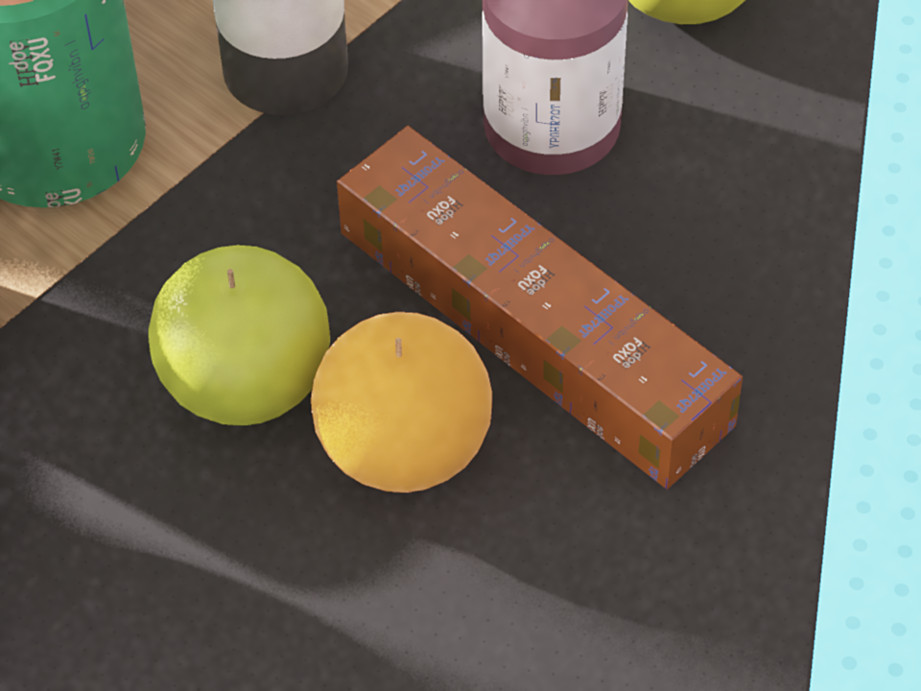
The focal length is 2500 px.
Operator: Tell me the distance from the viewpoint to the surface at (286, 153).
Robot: 116.4 cm
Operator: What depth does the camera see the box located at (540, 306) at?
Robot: 106.2 cm
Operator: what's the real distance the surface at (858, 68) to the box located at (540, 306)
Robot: 23.1 cm
